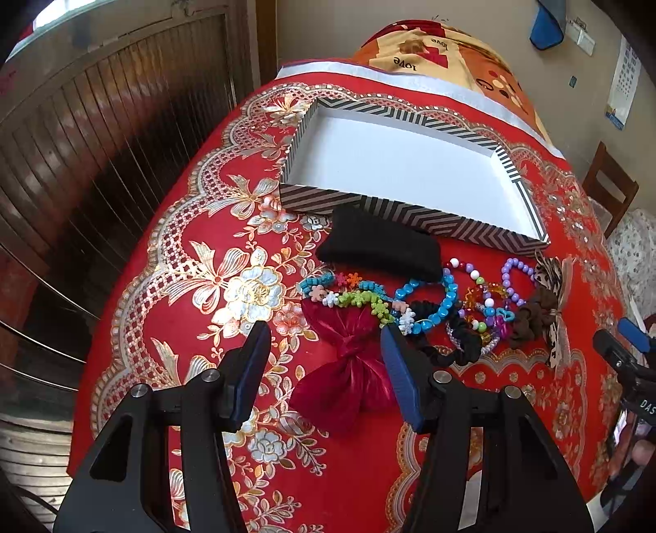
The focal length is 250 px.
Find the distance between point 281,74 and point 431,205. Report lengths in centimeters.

40.6 centimeters

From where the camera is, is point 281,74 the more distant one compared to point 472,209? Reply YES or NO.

YES

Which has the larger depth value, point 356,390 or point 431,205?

point 431,205

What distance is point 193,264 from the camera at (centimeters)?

21.6 centimeters

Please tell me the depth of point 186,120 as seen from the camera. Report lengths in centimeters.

39.7 centimeters

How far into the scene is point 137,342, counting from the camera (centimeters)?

17.4 centimeters

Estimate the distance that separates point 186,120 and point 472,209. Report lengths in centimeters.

53.8 centimeters

